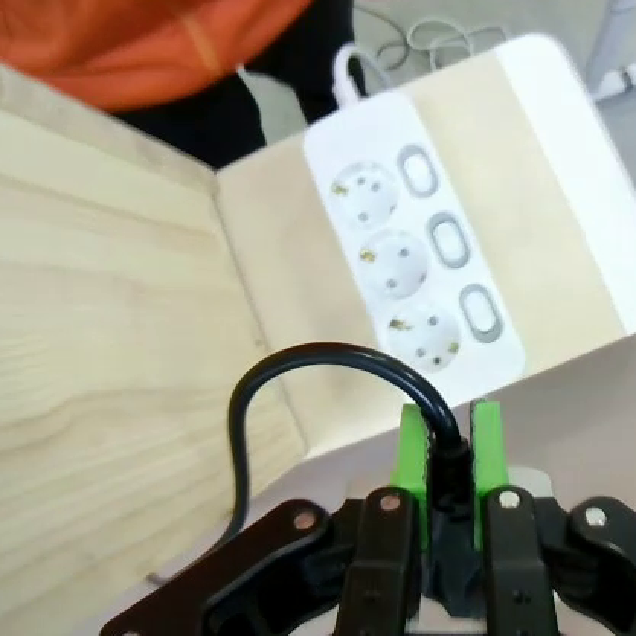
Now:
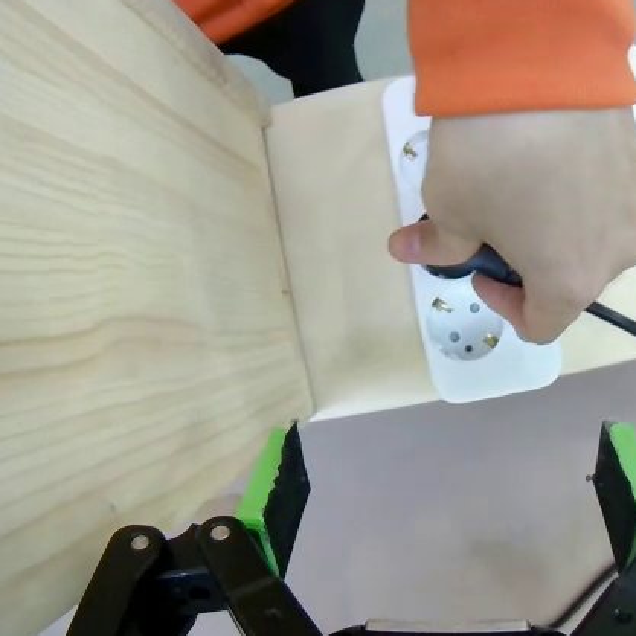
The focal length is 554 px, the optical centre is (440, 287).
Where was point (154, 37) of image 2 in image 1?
[78, 145]
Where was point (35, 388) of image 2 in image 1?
[10, 464]
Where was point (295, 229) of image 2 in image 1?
[258, 283]
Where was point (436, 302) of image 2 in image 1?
[394, 323]
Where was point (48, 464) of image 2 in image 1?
[28, 523]
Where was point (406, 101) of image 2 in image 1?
[328, 145]
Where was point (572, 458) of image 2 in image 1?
[568, 450]
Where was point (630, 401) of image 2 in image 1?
[615, 385]
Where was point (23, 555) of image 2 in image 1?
[14, 596]
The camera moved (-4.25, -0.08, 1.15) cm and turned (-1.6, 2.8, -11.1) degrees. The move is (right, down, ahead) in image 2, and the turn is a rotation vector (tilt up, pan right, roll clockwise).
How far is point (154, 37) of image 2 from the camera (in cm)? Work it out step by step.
Match in image 1: (78, 145)
Lens distortion: too large to triangulate
Estimated depth ≈ 18.5 cm
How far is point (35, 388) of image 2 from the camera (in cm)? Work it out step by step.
Match in image 1: (10, 464)
Lens distortion: too large to triangulate
Estimated depth ≈ 10.0 cm
